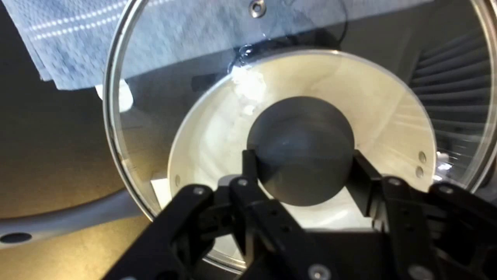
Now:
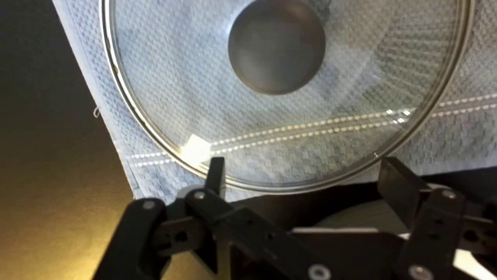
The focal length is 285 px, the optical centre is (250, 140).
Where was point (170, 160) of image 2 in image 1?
[67, 30]
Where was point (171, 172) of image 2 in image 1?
[71, 44]
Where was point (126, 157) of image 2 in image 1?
[24, 31]
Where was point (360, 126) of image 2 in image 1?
out of view
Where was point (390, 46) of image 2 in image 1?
out of view
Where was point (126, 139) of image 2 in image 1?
[20, 8]
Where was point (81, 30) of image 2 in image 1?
out of view
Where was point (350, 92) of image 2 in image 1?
out of view
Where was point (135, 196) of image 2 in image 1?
[41, 76]
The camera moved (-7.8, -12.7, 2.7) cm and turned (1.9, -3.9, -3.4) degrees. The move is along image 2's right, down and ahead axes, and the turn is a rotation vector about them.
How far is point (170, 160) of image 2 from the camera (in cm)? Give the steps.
Same point in image 1: (67, 30)
Lens distortion: small
Without the rotation = (67, 30) rotated by (-1.9, 3.9, 3.4) degrees = (101, 35)
Shift in y = 35 - 160 = -125 px
Pixels from centre = 35 - 140 = -105 px
Depth = (focal length * move down - pixels from centre * move ahead) / shift = (285 * (-12.7) - (-105) * 2.7) / (-125) = (-3619.5 - (-283.5)) / (-125) = -3336 / (-125) = 26.7 cm
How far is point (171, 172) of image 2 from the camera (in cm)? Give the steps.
Same point in image 1: (71, 44)
Lens distortion: small
Without the rotation = (71, 44) rotated by (-1.9, 3.9, 3.4) degrees = (104, 48)
Shift in y = 48 - 172 = -124 px
Pixels from centre = 48 - 140 = -92 px
Depth = (focal length * move down - pixels from centre * move ahead) / shift = (285 * (-12.7) - (-92) * 2.7) / (-124) = (-3619.5 - (-248.4)) / (-124) = -3371.1 / (-124) = 27.2 cm
